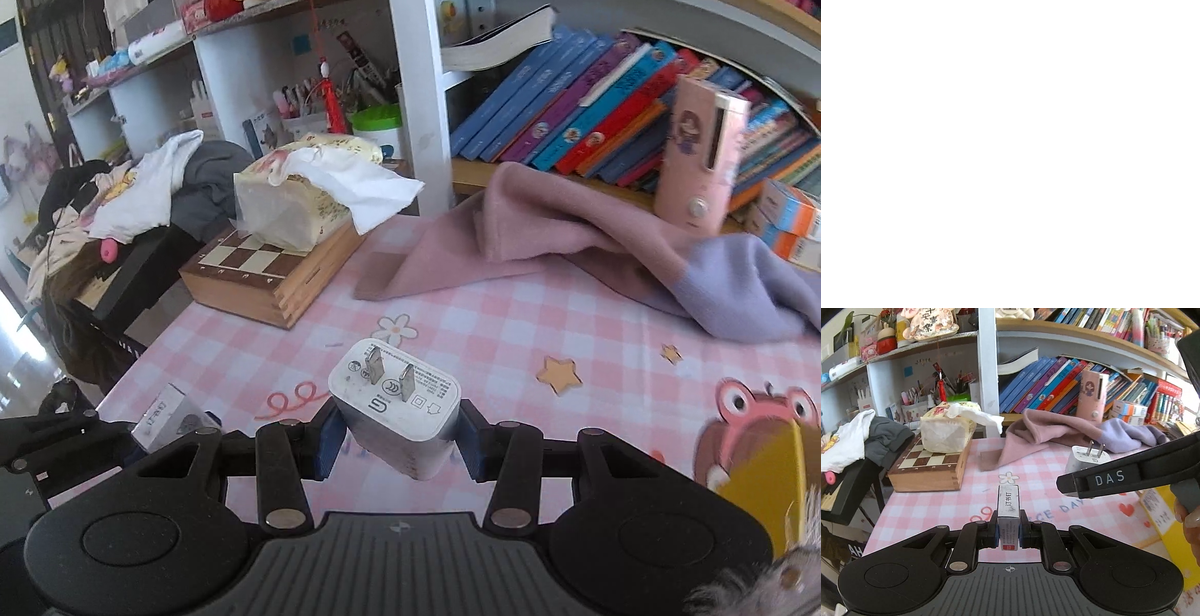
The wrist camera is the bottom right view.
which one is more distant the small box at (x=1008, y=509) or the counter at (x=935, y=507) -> The counter.
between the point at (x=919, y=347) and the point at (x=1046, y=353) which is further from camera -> The point at (x=1046, y=353).
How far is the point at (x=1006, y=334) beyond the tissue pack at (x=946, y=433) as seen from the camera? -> 13.1 cm.
